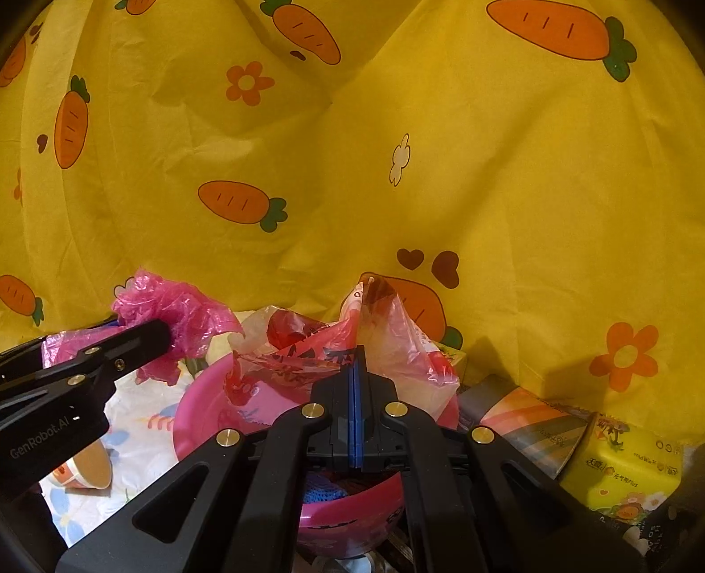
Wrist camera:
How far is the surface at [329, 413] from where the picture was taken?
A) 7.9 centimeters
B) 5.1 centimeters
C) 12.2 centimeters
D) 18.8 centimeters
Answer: A
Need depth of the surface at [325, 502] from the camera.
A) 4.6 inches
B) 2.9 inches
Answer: A
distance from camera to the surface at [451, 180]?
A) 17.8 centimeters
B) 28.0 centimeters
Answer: B
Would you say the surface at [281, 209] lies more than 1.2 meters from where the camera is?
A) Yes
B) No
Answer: B
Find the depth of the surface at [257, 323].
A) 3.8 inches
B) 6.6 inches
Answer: B
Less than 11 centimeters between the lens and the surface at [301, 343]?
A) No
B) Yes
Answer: A
